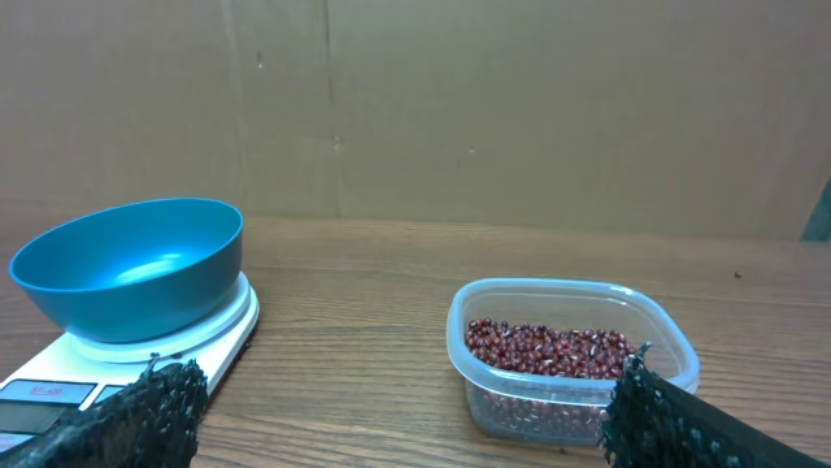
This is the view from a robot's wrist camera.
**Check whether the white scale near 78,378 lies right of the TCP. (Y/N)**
N

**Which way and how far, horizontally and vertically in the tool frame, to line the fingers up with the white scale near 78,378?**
Left: 10 inches / down: 6 inches.

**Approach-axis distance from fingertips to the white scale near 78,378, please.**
7 inches.

